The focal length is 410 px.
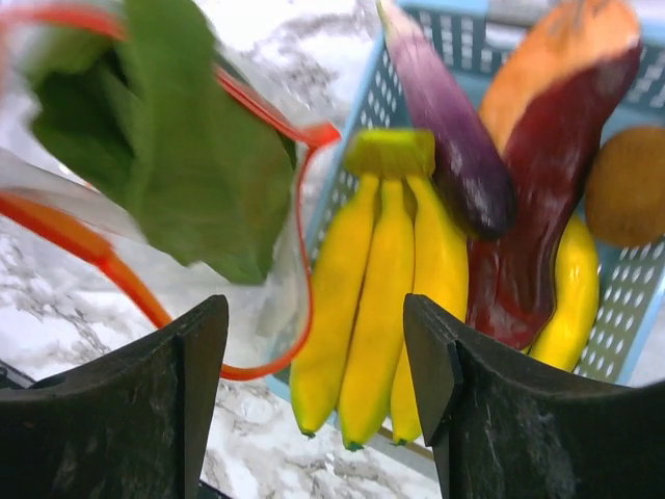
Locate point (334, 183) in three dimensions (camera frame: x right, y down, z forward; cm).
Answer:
(0.0, -4.8, 28.8)

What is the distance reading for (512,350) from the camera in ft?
0.302

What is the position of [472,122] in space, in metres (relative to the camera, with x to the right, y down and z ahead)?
(0.084, -0.079, 0.248)

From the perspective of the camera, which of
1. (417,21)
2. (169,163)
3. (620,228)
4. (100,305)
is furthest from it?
(100,305)

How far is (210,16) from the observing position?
42.7 centimetres

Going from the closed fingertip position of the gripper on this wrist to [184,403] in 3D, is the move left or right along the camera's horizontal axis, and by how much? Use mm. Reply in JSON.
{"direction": "left", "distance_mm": 30}

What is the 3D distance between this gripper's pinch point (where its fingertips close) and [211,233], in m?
0.057

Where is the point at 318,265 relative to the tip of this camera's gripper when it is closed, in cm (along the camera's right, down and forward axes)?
(-0.4, -0.8, 13.6)

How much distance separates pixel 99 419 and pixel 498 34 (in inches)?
12.03

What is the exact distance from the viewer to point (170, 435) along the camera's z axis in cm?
9.3

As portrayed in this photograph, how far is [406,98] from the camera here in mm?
267

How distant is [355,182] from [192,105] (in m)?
0.202

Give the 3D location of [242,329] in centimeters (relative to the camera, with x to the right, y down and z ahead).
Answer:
(-8.7, 7.4, 39.0)

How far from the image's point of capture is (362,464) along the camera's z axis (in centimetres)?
35.4

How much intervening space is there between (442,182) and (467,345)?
0.575ft

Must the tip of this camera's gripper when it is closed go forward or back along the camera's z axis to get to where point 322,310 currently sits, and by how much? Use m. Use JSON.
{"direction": "forward", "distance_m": 0.113}

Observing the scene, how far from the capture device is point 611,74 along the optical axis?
21.7 cm

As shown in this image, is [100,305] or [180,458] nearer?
[180,458]

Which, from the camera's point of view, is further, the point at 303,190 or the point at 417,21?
the point at 303,190

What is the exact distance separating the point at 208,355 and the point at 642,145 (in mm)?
243

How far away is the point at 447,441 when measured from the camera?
0.096 metres

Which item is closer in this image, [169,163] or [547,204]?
[169,163]

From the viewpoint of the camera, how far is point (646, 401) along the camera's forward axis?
0.132 ft

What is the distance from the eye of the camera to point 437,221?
268 mm

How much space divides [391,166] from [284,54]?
222mm

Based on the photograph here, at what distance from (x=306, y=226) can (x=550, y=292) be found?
0.209 metres

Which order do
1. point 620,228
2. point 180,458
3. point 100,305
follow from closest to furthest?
point 180,458
point 620,228
point 100,305
